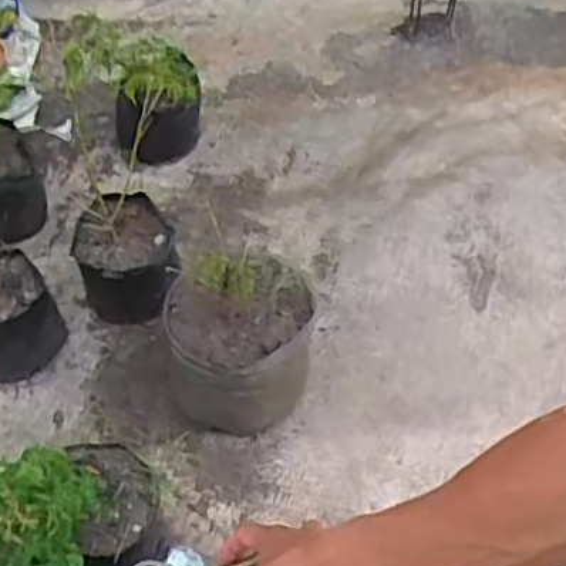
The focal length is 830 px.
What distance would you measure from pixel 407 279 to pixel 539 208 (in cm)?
37.7

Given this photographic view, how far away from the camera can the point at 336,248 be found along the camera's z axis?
1735mm

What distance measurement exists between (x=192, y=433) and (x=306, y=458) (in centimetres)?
20.0

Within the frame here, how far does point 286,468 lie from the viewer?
55.93 inches

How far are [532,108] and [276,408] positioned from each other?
1082mm

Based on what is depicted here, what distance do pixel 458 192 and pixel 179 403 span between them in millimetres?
797

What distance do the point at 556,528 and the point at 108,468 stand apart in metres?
0.90

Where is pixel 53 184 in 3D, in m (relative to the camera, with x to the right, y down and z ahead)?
(-0.508, -0.218, 1.841)

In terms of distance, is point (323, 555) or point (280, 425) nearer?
point (323, 555)

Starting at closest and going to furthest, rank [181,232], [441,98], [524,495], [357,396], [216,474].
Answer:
[524,495]
[216,474]
[357,396]
[181,232]
[441,98]

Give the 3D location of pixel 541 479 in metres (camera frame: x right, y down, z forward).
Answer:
(0.128, 0.098, 0.413)

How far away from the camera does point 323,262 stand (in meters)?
1.70

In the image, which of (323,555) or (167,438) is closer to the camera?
(323,555)

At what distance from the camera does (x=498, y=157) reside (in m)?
1.92

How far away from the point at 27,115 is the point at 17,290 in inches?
24.35

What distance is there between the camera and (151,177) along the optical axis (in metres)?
1.83

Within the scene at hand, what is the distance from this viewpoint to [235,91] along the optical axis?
204.1 centimetres

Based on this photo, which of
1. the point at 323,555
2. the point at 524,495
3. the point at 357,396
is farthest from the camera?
the point at 357,396

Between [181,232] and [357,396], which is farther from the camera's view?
[181,232]

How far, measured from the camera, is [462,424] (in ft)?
4.67

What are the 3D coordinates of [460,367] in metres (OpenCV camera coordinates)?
(0.332, 0.159, 1.557)

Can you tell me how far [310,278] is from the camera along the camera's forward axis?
167.8 centimetres

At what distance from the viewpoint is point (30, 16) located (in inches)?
84.52
